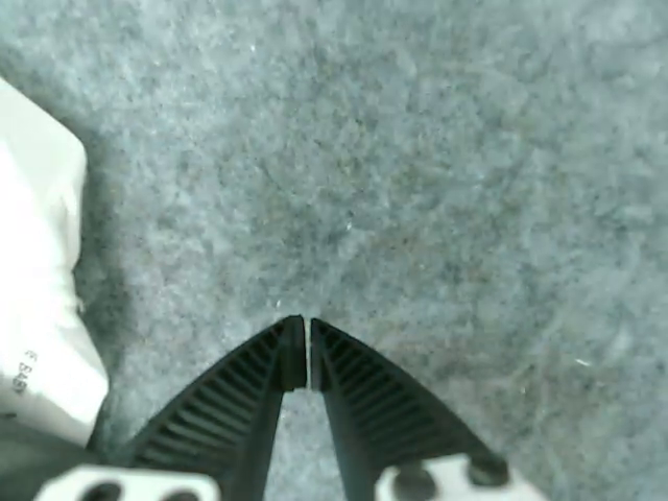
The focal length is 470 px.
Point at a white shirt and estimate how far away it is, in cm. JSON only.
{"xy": [37, 303], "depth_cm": 11.0}
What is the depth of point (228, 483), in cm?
7.5
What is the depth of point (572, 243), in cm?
12.6
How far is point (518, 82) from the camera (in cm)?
11.8
